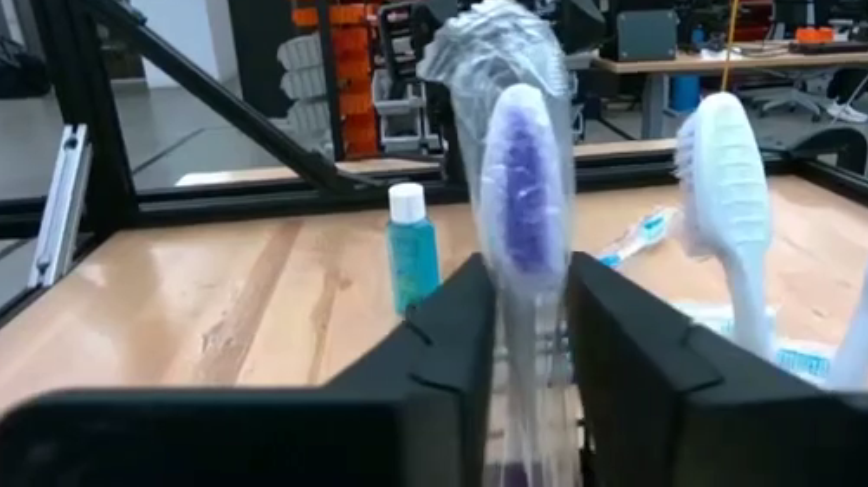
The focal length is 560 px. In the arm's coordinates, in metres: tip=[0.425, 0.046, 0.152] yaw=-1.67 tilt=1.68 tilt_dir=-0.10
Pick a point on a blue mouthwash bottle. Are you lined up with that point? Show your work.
Blue mouthwash bottle: pixel (411, 234)
Where the gripper would land if it went straight down: (529, 271)
Offset right in the image ≈ -0.058 m
Offset up in the image ≈ 0.233 m
Image right, in the arm's axes = (cos(yaw), sin(yaw)) = (cos(-1.67), sin(-1.67)) = (-0.099, -0.995)
Image up, in the arm's axes = (-sin(yaw), cos(yaw)) = (0.995, -0.099)
Move = offset right × image right + offset up × image up = -0.058 × (-0.099, -0.995) + 0.233 × (0.995, -0.099) = (0.238, 0.035) m
New position = tip + move = (0.425, 0.046) + (0.238, 0.035) = (0.663, 0.081) m
Length of the move = √(0.238² + 0.035²) = 0.241 m
Lined up (within 0.02 m)? 0.241 ≥ 0.02, so no
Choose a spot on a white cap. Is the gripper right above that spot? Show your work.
White cap: pixel (408, 193)
Where the gripper would land if it went straight down: (529, 271)
Offset right in the image ≈ -0.058 m
Offset up in the image ≈ 0.239 m
Image right, in the arm's axes = (cos(yaw), sin(yaw)) = (cos(-1.67), sin(-1.67)) = (-0.099, -0.995)
Image up, in the arm's axes = (-sin(yaw), cos(yaw)) = (0.995, -0.099)
Move = offset right × image right + offset up × image up = -0.058 × (-0.099, -0.995) + 0.239 × (0.995, -0.099) = (0.244, 0.034) m
New position = tip + move = (0.425, 0.046) + (0.244, 0.034) = (0.669, 0.080) m
Length of the move = √(0.244² + 0.034²) = 0.246 m
Lined up (within 0.02 m)? 0.246 ≥ 0.02, so no
